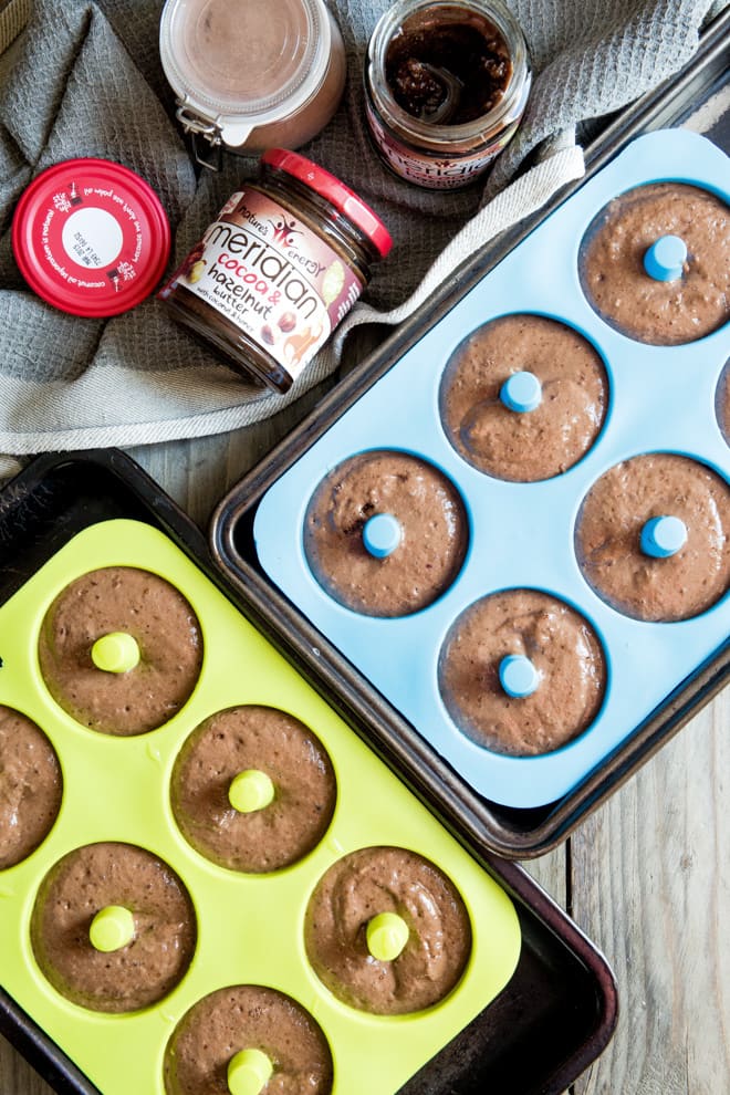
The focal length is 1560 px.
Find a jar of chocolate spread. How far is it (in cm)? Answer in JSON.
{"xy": [279, 268], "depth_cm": 64.5}
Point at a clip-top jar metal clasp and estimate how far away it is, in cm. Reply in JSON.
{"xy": [201, 133], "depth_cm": 66.6}
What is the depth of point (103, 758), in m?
0.665
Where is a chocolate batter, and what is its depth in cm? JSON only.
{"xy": [410, 903], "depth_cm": 66.1}
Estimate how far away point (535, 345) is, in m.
0.669
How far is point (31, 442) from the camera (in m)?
0.684
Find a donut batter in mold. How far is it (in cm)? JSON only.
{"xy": [415, 534], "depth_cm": 66.8}
